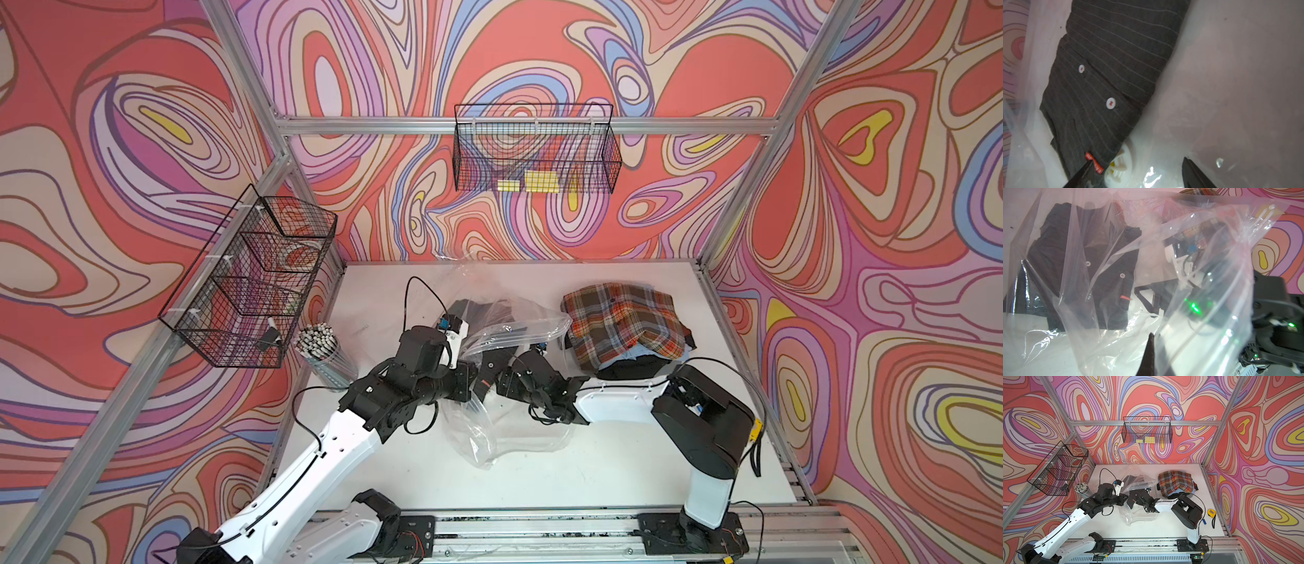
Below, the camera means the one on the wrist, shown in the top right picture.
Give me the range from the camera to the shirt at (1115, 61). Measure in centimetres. Its depth is about 14.6 cm.
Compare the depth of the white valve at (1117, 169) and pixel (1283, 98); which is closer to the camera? Pixel (1283, 98) is closest.
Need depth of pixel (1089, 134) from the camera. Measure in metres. Approximately 0.139 m.
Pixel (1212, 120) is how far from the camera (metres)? It's about 0.108 m away.
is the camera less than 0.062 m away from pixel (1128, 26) no
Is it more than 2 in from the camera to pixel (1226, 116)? yes
